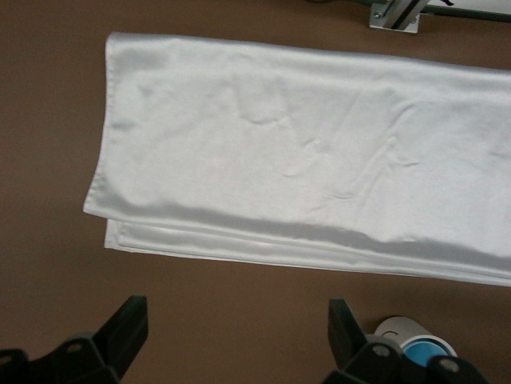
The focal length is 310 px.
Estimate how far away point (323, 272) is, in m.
0.507
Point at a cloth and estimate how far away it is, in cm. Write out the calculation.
Location: (252, 152)
Edges: (295, 266), (315, 51)
Apparent size = √((315 − 295)² + (266 − 51)²) = 216 px
Actual size ≈ 35.4 cm
Distance = focal length × actual size / apparent size = 310 × 35.4 / 216 = 50.8 cm
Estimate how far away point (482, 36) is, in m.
0.513
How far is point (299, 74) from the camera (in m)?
0.511
